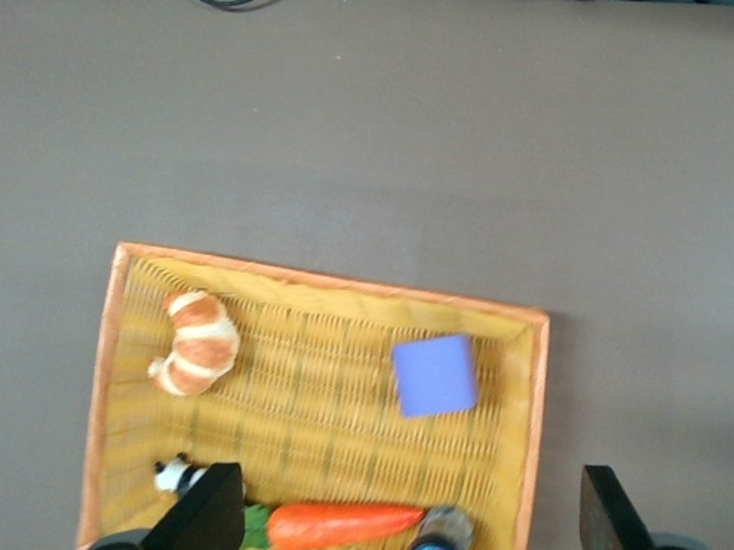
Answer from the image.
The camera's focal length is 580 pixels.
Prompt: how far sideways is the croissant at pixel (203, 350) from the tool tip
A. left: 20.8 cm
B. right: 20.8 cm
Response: A. left: 20.8 cm

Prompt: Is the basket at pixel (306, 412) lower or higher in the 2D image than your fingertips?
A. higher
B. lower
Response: A. higher

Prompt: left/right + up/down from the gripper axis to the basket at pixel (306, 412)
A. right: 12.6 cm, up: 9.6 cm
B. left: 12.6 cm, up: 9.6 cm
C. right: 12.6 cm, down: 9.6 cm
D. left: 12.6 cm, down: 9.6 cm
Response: D. left: 12.6 cm, down: 9.6 cm

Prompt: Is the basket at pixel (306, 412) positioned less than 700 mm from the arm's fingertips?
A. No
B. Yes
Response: B. Yes

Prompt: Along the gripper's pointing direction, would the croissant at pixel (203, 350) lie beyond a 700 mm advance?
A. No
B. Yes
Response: A. No

